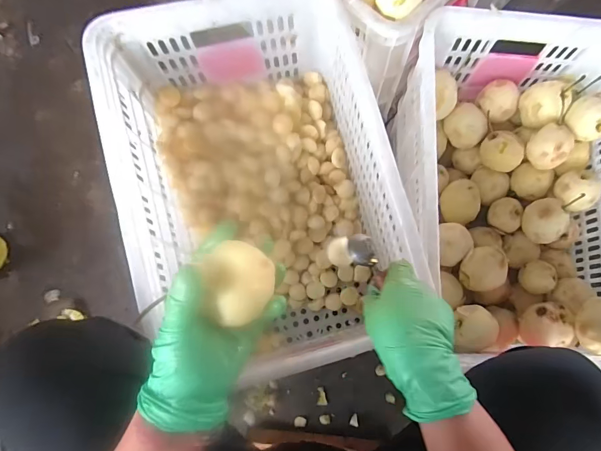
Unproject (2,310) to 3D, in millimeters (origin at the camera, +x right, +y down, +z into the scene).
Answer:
(-562, 168, 802)

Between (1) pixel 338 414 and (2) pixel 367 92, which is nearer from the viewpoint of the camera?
(2) pixel 367 92

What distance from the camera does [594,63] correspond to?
0.615m

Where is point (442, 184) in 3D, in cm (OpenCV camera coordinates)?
(27.0, -7.6, 70.1)

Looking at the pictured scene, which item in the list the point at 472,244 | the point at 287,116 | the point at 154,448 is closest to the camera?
the point at 154,448

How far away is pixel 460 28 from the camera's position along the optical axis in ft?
1.969

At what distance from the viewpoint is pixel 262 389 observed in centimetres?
73.6

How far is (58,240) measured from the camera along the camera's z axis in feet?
2.757

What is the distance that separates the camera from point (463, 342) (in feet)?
1.897

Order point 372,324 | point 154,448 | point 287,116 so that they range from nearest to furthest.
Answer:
point 154,448 → point 372,324 → point 287,116

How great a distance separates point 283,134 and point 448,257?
36.6 cm

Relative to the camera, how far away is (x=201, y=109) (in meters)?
0.716

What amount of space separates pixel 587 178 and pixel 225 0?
64.0 centimetres

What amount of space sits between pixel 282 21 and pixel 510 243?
53.9 centimetres

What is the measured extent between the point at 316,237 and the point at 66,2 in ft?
2.536

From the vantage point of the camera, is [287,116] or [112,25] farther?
[287,116]

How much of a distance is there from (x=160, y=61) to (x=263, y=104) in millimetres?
170

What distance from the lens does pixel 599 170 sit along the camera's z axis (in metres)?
0.630

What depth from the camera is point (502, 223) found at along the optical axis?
657 millimetres

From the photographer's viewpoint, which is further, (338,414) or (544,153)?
(338,414)

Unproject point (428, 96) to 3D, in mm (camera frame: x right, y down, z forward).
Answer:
(187, -183, 551)

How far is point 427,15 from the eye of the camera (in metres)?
0.580

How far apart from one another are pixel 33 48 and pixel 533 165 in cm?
107.0
